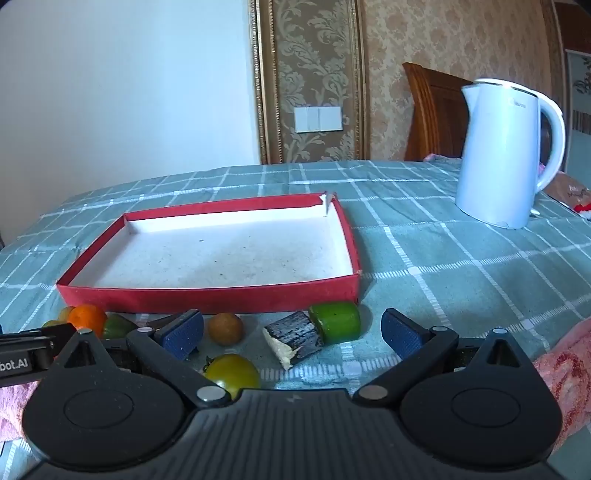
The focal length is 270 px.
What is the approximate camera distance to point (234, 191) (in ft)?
1.711

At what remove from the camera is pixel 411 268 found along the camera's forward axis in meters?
0.277

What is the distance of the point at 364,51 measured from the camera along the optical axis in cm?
81.2

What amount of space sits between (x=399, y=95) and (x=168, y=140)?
932 mm

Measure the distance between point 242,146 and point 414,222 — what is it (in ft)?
2.425

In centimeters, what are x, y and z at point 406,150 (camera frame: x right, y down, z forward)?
(49.4, -41.4, 108.1)

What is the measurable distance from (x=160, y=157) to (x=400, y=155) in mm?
976

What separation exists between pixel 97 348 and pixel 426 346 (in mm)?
104

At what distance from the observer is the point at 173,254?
0.321 metres

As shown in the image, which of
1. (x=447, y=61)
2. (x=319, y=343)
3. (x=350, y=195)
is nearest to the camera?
(x=319, y=343)

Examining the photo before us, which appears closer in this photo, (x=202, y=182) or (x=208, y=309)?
(x=208, y=309)

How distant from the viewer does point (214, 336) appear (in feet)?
0.635

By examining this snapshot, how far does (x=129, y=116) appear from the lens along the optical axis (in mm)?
752

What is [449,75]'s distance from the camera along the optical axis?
0.961 metres

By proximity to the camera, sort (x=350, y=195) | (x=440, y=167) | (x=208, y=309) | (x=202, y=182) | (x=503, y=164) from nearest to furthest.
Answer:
(x=208, y=309)
(x=503, y=164)
(x=350, y=195)
(x=202, y=182)
(x=440, y=167)

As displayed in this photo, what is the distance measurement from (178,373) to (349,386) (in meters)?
0.136

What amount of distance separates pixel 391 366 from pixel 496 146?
0.364 m

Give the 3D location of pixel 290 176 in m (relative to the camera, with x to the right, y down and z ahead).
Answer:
(-0.007, -0.150, 0.586)

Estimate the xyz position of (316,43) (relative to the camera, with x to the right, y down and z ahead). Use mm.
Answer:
(77, -688, 754)

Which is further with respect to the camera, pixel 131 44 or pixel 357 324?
pixel 131 44

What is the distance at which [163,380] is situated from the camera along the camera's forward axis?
0.061 meters

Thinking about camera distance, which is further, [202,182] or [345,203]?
[202,182]

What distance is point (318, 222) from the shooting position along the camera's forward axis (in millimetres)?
370
